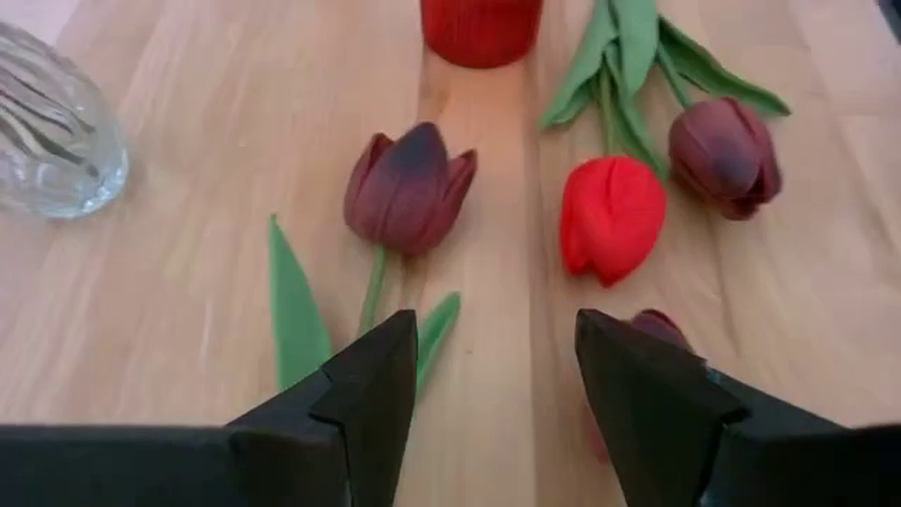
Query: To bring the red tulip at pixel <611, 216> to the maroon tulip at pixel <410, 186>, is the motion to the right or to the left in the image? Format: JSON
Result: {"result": "left"}
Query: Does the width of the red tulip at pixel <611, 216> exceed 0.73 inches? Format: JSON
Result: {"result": true}
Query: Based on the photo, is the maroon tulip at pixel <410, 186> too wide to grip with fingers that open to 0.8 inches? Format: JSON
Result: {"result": true}
